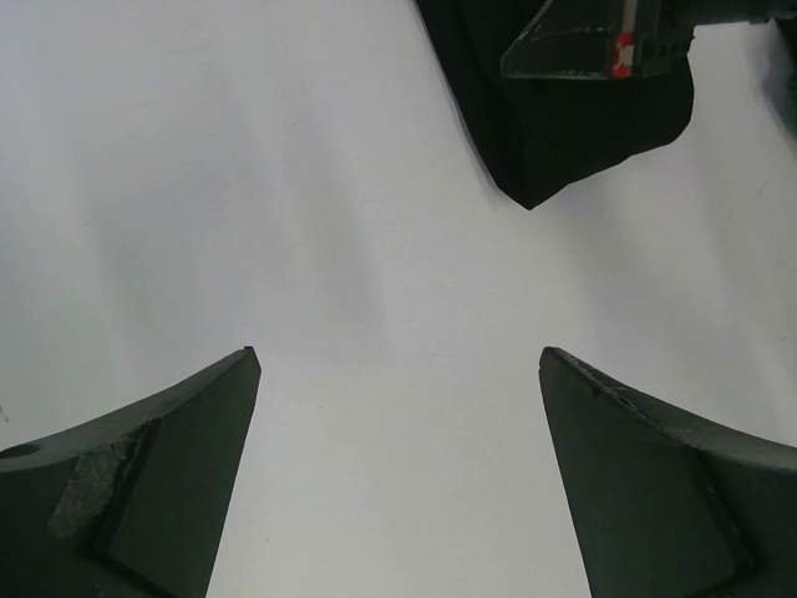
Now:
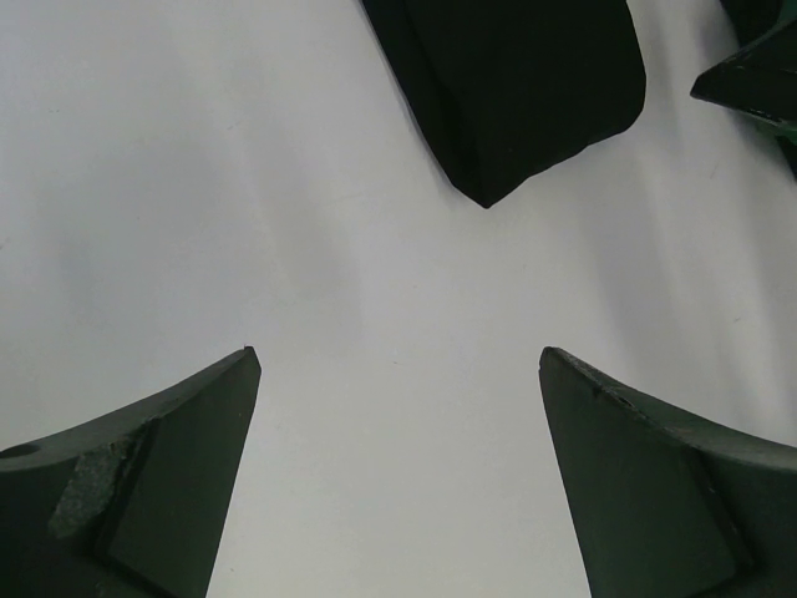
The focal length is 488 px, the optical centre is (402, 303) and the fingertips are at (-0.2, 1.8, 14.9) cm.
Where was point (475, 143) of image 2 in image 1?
[519, 146]
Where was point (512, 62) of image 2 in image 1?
[559, 72]
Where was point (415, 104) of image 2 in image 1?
[464, 107]
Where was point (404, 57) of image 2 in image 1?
[455, 64]
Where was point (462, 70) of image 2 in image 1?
[511, 76]
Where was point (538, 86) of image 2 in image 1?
[583, 96]
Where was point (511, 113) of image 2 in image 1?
[555, 120]
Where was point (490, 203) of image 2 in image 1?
[531, 206]
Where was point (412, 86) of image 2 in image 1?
[461, 91]
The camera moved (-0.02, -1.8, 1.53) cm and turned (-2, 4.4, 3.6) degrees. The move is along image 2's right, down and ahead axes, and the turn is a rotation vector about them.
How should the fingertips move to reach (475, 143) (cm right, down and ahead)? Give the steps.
In image 1: (519, 146)
Lens distortion: small
With the camera's turn undone = (519, 146) rotated by (2, -4.4, -3.6) degrees = (471, 124)
Shift in y = 124 - 143 = -19 px
Pixels from centre = 124 - 303 = -179 px
Depth = (focal length * move down - pixels from centre * move ahead) / shift = (488 * (-1.8) - (-179) * 1.53) / (-19) = (-878.4 - (-273.87)) / (-19) = -604.53 / (-19) = 31.8 cm
Right of the camera = (x - centre x) * depth / focal length = (475 - 402) * 31.8 / 488 = 4.8 cm
Down from the camera = (y - centre y) * depth / focal length = (143 - 303) * 31.8 / 488 = -10.4 cm
Offset = (right, down, depth) - fingertips = (4.8, -10.4, 31.8) - (-0.2, 1.8, 14.9) = (5.0, -12.2, 16.9) cm
Would the fingertips close on that exact spot? no
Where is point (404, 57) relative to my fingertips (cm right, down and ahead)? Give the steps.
In image 1: (455, 64)
Lens distortion: small
With the camera's turn undone = (455, 64) rotated by (2, -4.4, -3.6) degrees = (402, 42)
Shift in y = 42 - 57 = -15 px
Pixels from centre = 42 - 303 = -261 px
Depth = (focal length * move down - pixels from centre * move ahead) / shift = (488 * (-1.8) - (-261) * 1.53) / (-15) = (-878.4 - (-399.33)) / (-15) = -479.07 / (-15) = 31.9 cm
Right of the camera = (x - centre x) * depth / focal length = (404 - 402) * 31.9 / 488 = 0.1 cm
Down from the camera = (y - centre y) * depth / focal length = (57 - 303) * 31.9 / 488 = -16.1 cm
Offset = (right, down, depth) - fingertips = (0.1, -16.1, 31.9) - (-0.2, 1.8, 14.9) = (0.3, -17.9, 17.0) cm
Would the fingertips close on that exact spot? no
